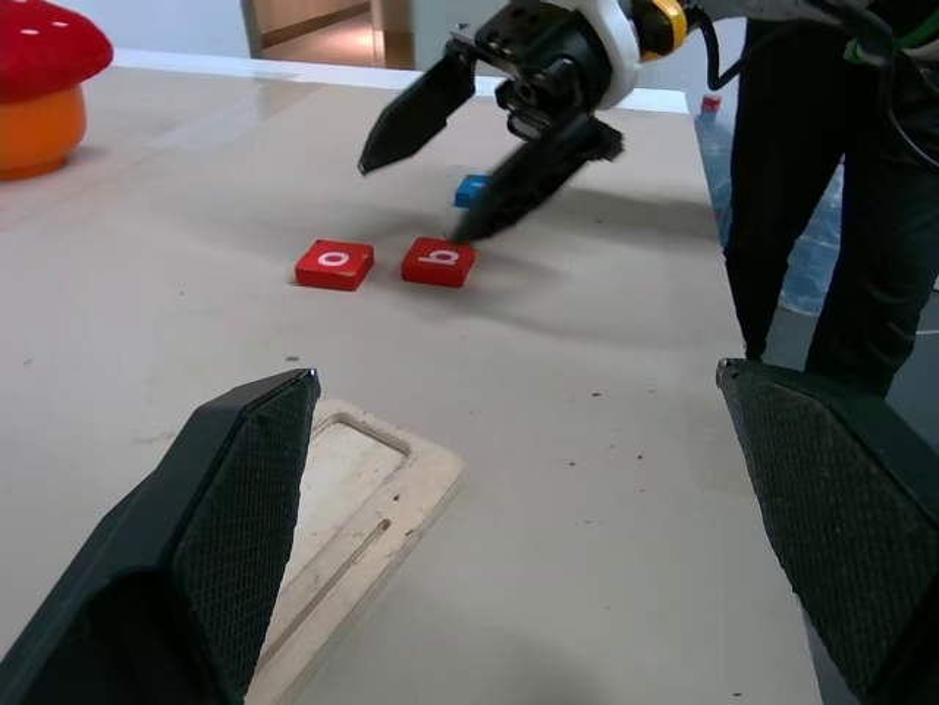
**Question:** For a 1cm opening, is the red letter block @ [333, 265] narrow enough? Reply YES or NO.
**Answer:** NO.

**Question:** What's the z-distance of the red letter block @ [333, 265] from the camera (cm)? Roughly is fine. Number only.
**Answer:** 28

